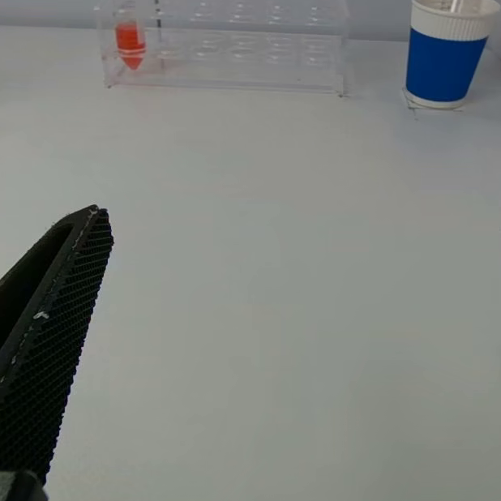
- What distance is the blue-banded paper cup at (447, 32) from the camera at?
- approximately 45 centimeters
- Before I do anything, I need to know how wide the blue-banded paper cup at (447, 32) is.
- approximately 6 centimeters
